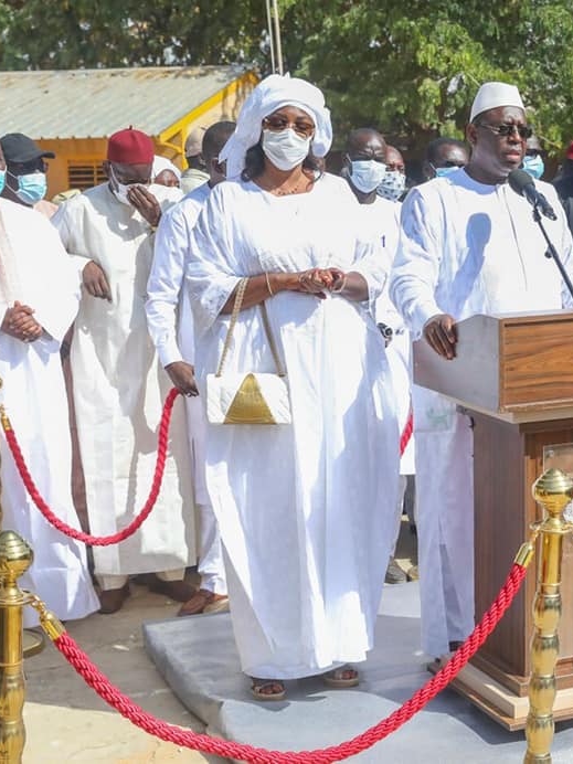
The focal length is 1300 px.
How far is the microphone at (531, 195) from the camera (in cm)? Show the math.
Opposite edges: (508, 173), (556, 216)
Physical size across the view ~ 23.7 cm
Apparent size = sqrt((556 - 508)**2 + (216 - 173)**2) = 64 px
Depth = focal length * physical size / apparent size = 1300 * 23.7 / 64 = 481.4 cm
